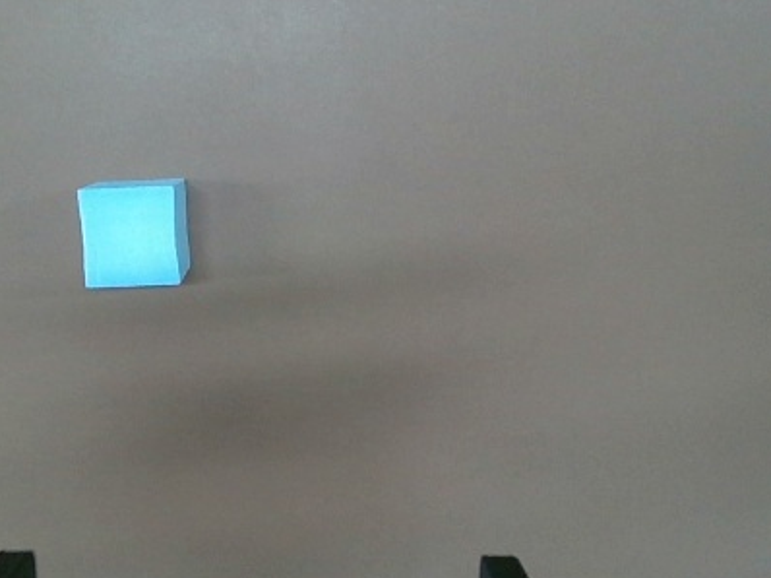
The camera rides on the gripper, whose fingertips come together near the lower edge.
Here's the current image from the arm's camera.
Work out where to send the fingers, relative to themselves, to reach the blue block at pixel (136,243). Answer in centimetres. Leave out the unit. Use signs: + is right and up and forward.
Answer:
(-9.2, 6.2, 28.7)
